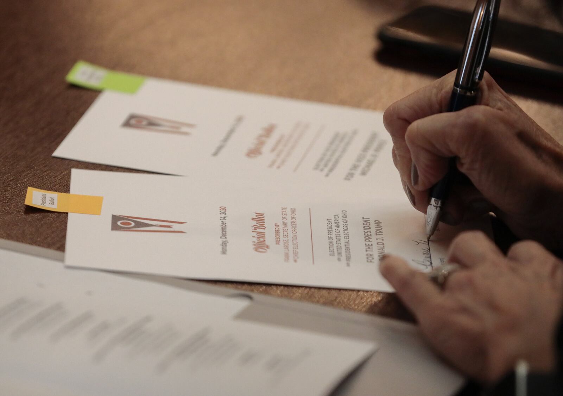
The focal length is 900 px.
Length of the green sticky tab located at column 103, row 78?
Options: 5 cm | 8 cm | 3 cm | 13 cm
5 cm
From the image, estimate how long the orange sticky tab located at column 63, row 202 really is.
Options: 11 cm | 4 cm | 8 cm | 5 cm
4 cm
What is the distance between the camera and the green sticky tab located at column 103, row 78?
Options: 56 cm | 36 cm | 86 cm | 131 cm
56 cm
